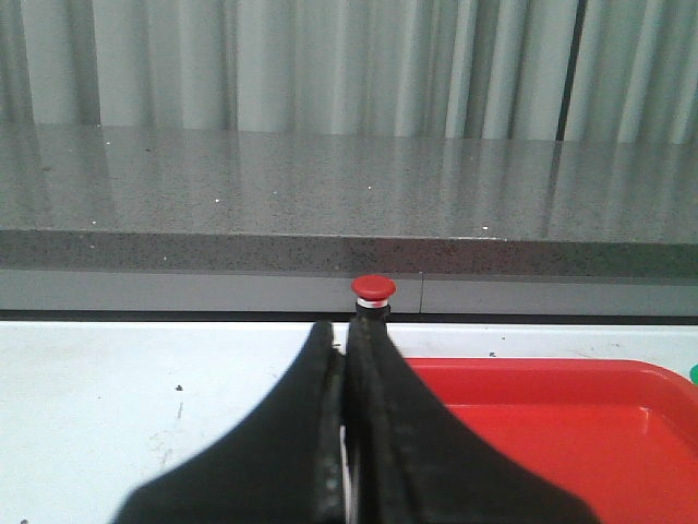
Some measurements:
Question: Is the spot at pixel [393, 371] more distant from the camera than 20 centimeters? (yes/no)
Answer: no

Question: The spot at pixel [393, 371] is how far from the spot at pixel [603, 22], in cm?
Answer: 120.8

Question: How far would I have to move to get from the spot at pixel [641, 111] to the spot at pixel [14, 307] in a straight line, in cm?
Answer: 118.5

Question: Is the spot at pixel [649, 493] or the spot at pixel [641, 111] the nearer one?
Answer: spot at pixel [649, 493]

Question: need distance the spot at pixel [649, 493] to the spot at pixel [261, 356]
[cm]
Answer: 31.4

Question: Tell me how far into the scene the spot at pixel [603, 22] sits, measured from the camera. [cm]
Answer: 109.1

